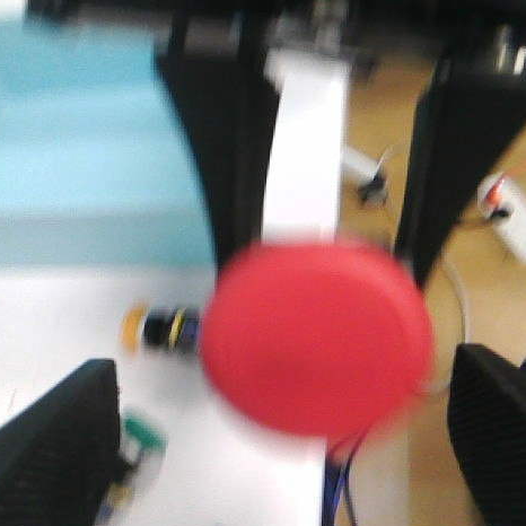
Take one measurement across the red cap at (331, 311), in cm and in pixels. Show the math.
Physical size ≈ 3.3 cm
Endpoints: (280, 433), (361, 243)
Size in the image = sqrt((361 - 280)^2 + (433 - 243)^2) = 207 px
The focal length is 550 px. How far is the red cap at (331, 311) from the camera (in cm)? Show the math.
Depth = focal length * physical size / size in the image = 550 * 3.3 / 207 = 8.8 cm
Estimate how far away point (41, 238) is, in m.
0.411
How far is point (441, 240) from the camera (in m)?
0.145
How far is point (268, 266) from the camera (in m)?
0.085
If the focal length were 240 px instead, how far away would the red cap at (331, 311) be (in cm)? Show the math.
Depth = focal length * physical size / size in the image = 240 * 3.3 / 207 = 3.8 cm
